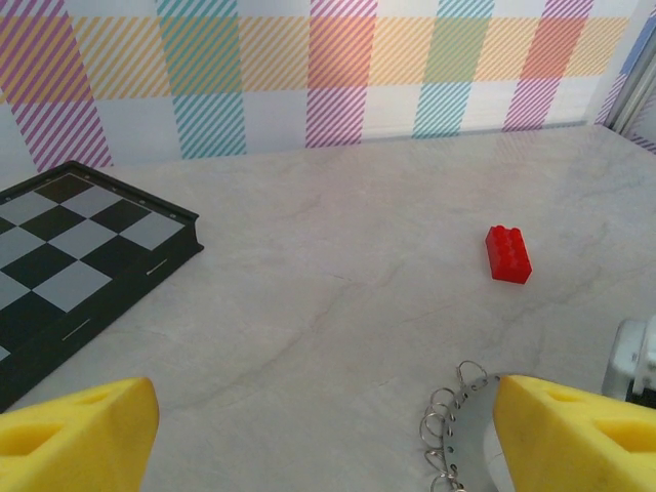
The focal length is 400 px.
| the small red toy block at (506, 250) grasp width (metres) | 0.035 |
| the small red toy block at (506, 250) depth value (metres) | 0.401 |
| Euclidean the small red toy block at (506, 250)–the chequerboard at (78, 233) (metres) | 0.401 |
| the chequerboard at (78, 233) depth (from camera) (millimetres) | 348 |
